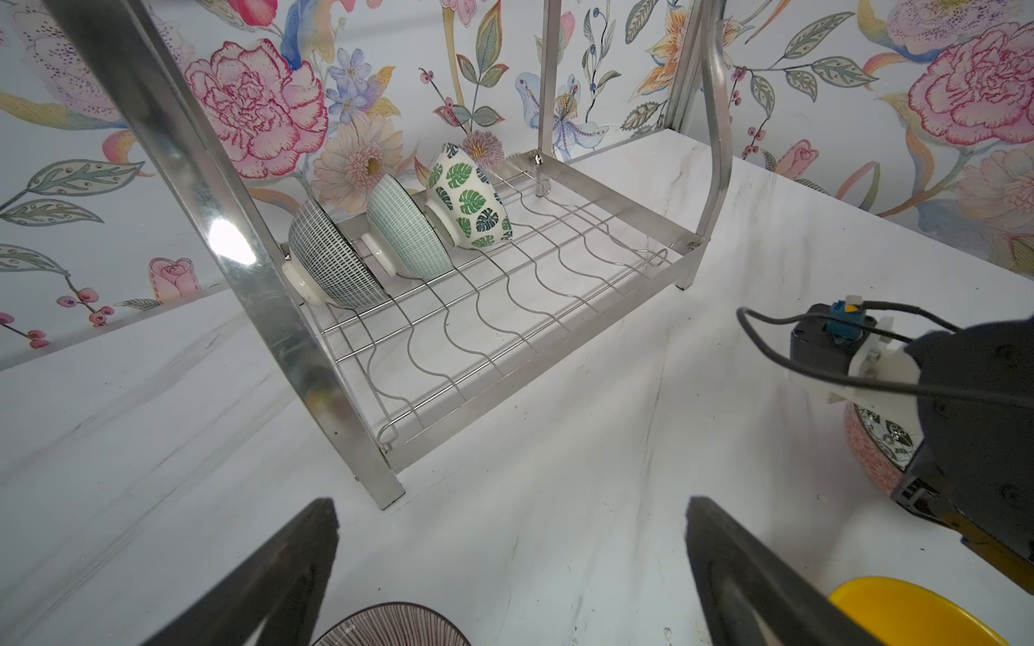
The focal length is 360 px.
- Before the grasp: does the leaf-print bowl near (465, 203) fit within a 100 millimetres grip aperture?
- yep
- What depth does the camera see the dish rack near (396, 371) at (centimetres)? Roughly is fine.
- 37 centimetres
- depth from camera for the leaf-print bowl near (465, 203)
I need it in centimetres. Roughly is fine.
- 37 centimetres
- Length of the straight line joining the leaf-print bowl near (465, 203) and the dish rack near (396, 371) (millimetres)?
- 173 millimetres
